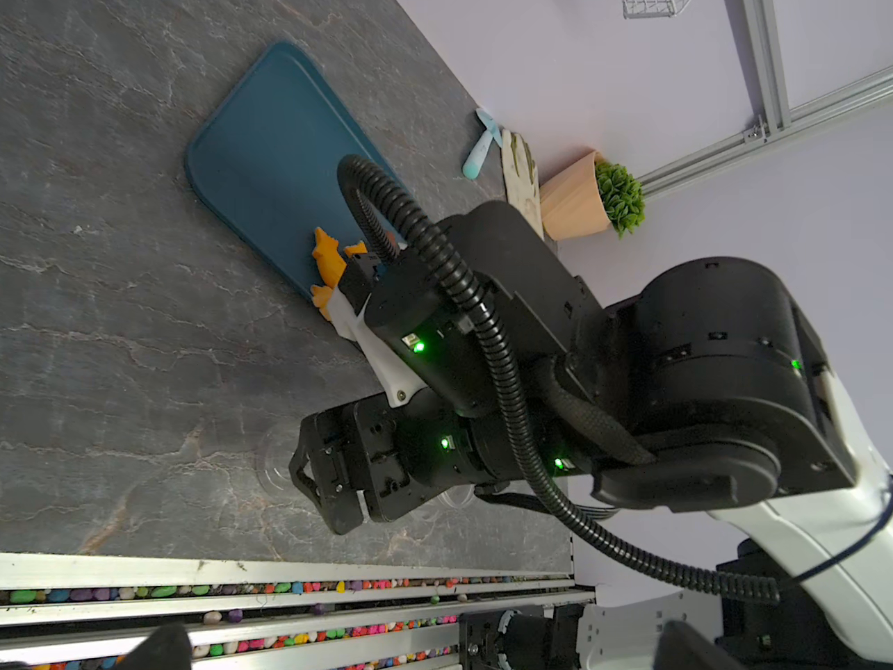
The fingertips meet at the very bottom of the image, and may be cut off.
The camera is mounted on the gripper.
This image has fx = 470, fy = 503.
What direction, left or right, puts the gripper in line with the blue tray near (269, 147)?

The blue tray near (269, 147)? left.

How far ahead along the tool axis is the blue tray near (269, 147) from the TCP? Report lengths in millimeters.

Something like 420 millimeters.

